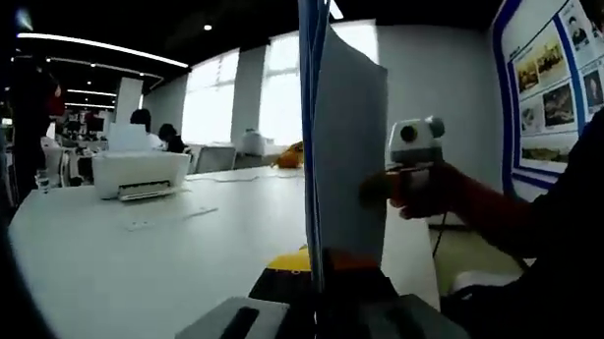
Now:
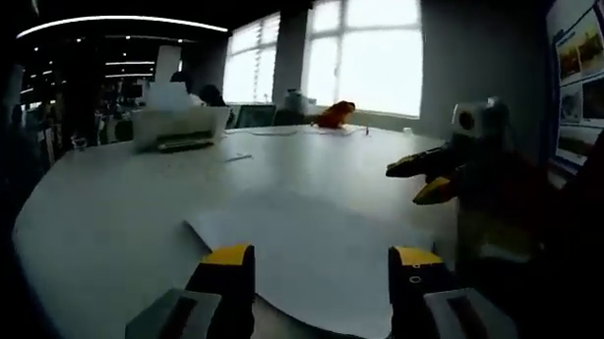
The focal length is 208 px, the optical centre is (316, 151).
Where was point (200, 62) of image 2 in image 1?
[160, 97]
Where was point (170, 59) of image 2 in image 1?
[132, 92]
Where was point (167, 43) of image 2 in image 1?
[129, 75]
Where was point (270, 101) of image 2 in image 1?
[228, 142]
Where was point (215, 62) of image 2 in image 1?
[175, 98]
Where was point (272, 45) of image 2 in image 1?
[231, 83]
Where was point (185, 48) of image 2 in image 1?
[146, 82]
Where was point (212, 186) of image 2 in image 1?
[181, 247]
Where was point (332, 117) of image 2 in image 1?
[292, 157]
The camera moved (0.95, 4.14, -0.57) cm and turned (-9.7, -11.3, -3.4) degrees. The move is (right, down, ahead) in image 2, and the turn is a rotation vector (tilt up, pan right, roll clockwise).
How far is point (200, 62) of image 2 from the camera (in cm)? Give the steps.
Same point in image 1: (160, 97)
Lens distortion: too large to triangulate
Depth ≈ 481.1 cm
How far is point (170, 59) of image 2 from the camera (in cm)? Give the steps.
Same point in image 1: (132, 92)
Lens distortion: too large to triangulate
Depth ≈ 397.0 cm
